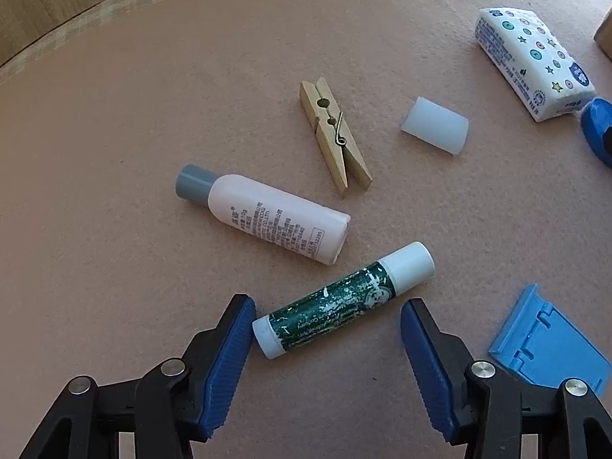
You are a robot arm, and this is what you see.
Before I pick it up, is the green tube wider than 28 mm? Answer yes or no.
No
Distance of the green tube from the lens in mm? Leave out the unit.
113
